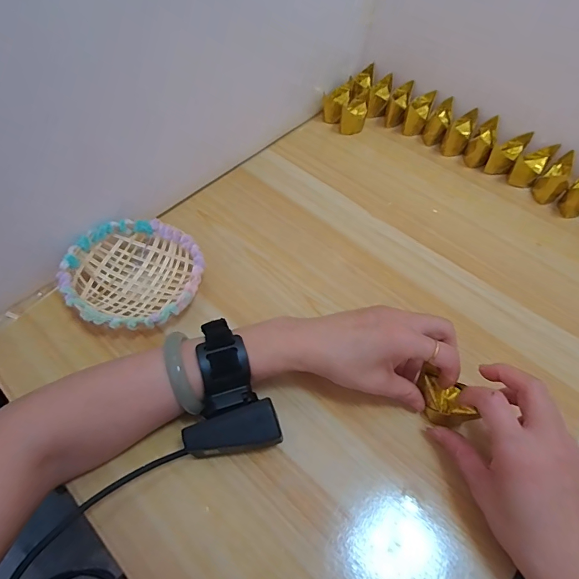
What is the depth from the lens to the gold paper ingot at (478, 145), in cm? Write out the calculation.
Opposite edges: (495, 115), (470, 168)
True size across the line of sight ≈ 7.5 cm
Size in pixels = sqrt((495 - 470)^2 + (168 - 115)^2) = 59 px
Focal length ≈ 390 px
Depth = focal length * true size / size in pixels = 390 * 7.5 / 59 = 49.6 cm
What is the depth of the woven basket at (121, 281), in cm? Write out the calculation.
Opposite edges: (56, 274), (202, 274)
True size across the line of sight ≈ 14.1 cm
Size in pixels = 202 - 56 = 146 px
Depth = focal length * true size / size in pixels = 390 * 14.1 / 146 = 37.7 cm
